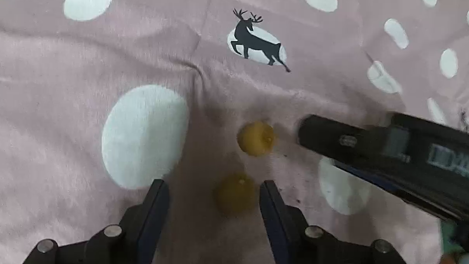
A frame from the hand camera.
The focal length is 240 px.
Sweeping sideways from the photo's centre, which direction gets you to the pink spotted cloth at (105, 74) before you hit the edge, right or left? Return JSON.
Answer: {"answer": "left"}
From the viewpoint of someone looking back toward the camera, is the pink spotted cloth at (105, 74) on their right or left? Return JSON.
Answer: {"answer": "right"}
